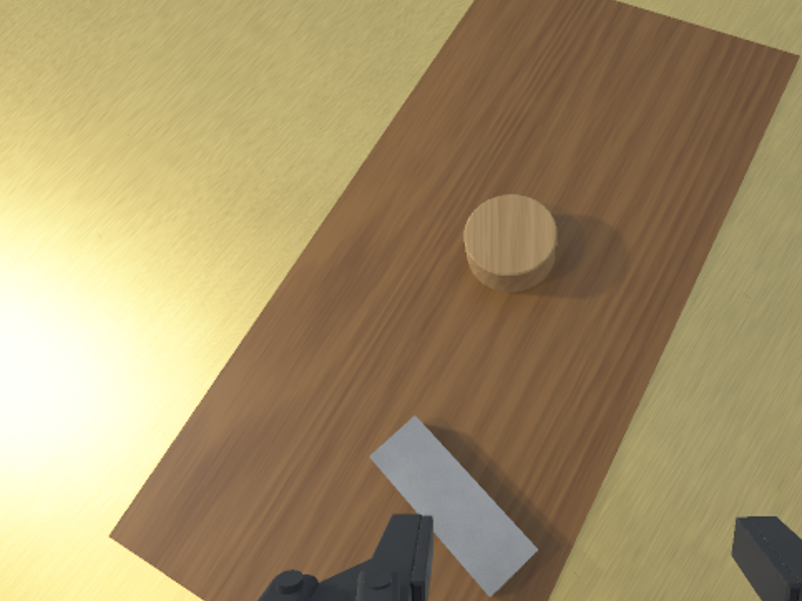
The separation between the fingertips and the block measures 17.3 cm.
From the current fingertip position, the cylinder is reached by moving 0.4 cm left, 3.8 cm up and 22.4 cm forward.
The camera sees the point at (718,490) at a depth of 30.5 cm.
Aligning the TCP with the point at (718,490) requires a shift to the right.
